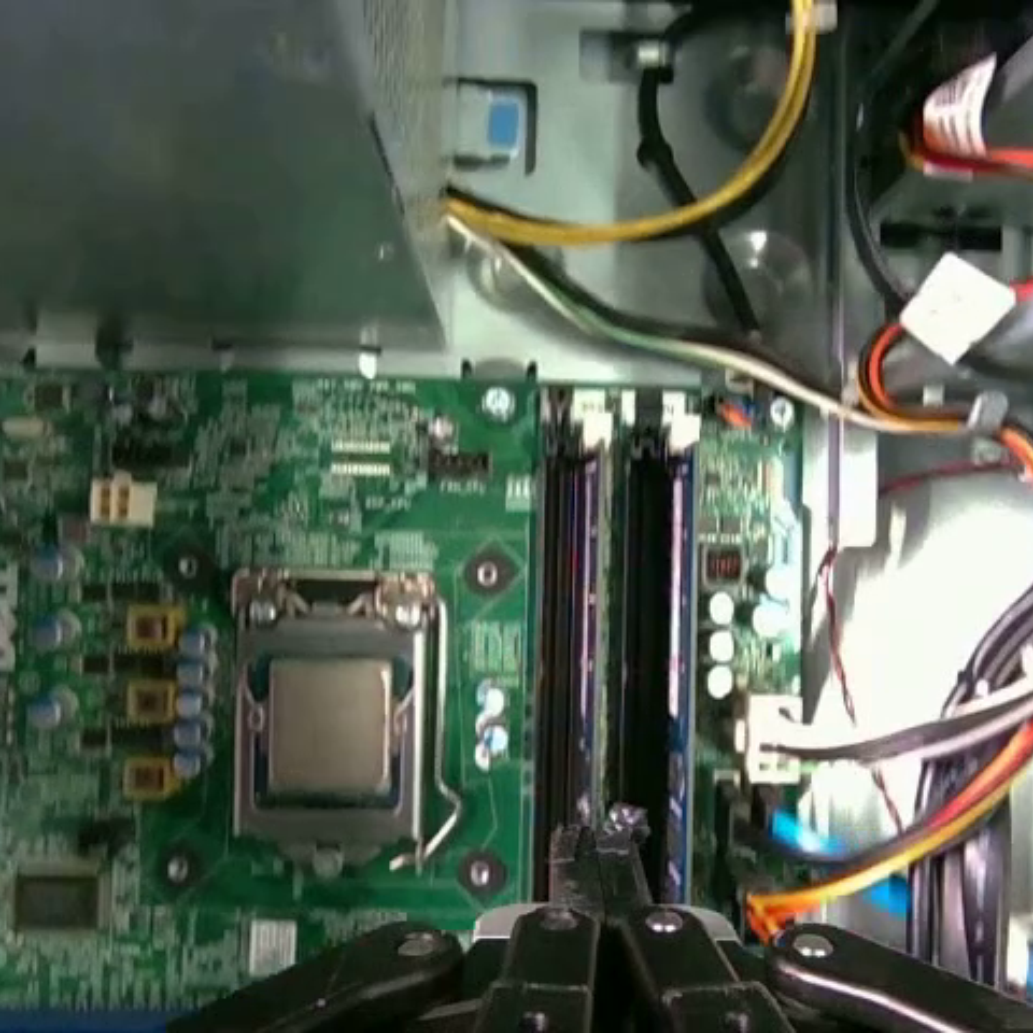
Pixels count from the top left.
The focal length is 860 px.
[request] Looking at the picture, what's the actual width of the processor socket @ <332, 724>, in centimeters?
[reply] Looks like 4.6cm.
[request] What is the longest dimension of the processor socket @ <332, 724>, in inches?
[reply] That's around 2.6in.
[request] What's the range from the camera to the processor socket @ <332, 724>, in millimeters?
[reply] 208mm, roughly.
